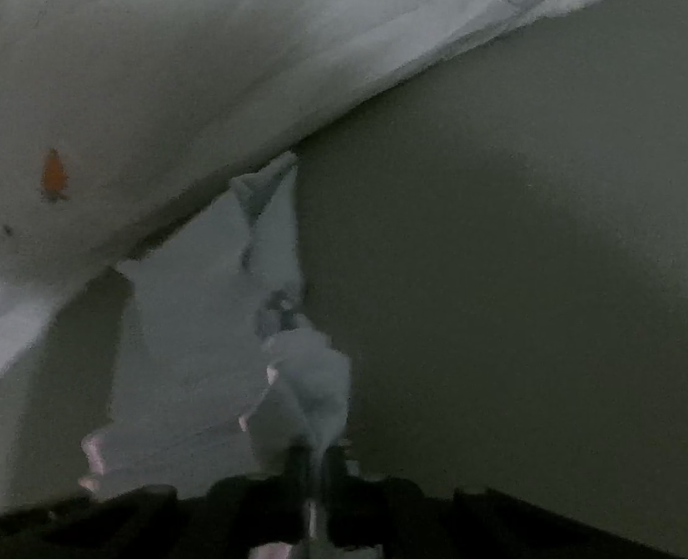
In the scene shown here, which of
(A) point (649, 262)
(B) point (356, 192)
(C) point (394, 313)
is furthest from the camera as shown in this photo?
(B) point (356, 192)

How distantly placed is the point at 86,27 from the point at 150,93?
0.270 feet

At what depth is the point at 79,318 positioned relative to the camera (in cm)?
48.9

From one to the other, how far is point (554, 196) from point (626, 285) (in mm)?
71

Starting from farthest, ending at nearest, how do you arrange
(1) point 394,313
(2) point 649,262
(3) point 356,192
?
(3) point 356,192, (1) point 394,313, (2) point 649,262

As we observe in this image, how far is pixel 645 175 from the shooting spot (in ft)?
0.693

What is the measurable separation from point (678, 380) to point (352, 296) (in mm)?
182

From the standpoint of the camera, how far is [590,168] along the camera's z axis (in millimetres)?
235

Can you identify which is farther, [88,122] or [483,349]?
[88,122]

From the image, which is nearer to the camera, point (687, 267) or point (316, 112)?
point (687, 267)

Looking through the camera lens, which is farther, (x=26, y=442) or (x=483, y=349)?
(x=26, y=442)

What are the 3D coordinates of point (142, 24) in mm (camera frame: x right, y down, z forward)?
(-147, -199, 289)

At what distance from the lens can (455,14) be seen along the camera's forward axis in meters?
0.324

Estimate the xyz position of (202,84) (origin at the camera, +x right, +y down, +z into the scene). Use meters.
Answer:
(-0.112, -0.163, 0.343)

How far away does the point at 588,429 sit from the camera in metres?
0.158

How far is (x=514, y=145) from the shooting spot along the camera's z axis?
277mm

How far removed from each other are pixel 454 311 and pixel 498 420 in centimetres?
6.3

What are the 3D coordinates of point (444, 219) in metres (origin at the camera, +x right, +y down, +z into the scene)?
(0.059, -0.037, 0.270)

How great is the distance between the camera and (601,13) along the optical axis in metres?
0.321

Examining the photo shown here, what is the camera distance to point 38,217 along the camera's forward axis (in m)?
0.414

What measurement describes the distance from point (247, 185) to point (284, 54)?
4.41 inches

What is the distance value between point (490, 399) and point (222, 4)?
1.036 feet

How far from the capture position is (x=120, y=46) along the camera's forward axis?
0.298 m
